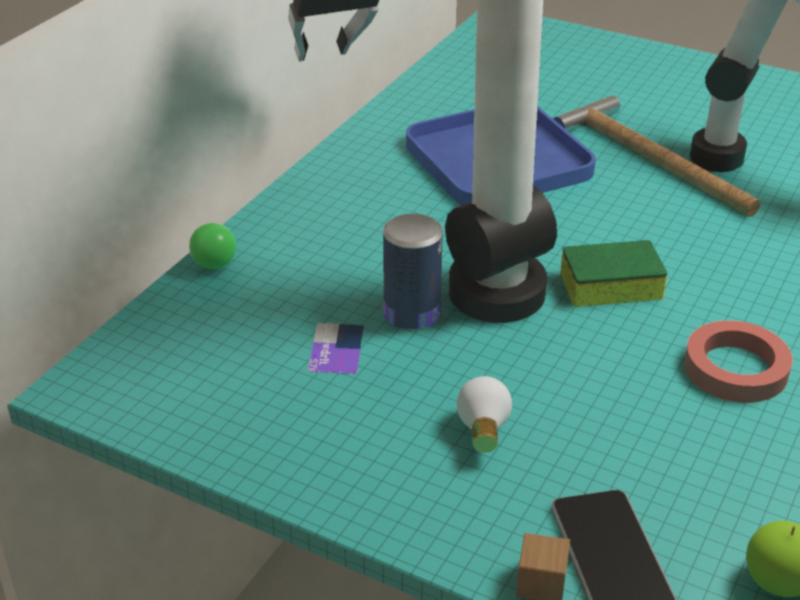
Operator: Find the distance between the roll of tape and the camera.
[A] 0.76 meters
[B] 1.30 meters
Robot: B
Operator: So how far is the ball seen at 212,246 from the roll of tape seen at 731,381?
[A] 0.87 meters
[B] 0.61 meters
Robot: B
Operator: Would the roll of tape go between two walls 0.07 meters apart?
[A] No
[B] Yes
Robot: A
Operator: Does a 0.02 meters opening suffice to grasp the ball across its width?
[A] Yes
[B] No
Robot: B
